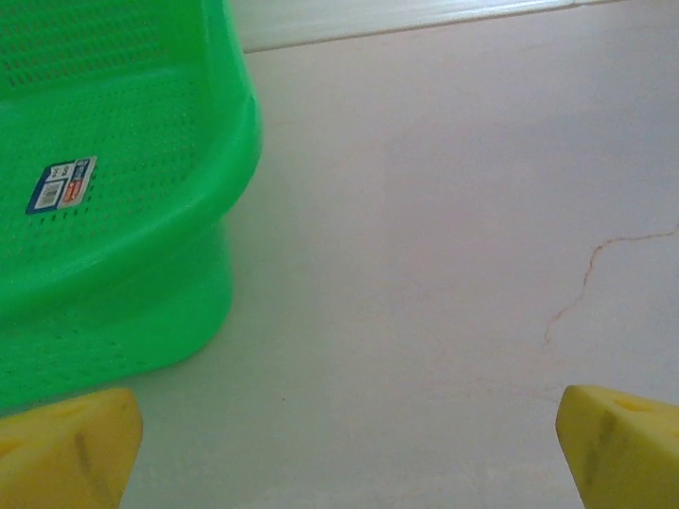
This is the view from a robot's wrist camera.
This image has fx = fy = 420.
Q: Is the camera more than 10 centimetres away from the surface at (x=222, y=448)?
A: yes
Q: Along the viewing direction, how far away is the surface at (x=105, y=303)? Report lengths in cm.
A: 12.0
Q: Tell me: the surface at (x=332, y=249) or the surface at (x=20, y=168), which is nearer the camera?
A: surface at (x=332, y=249)
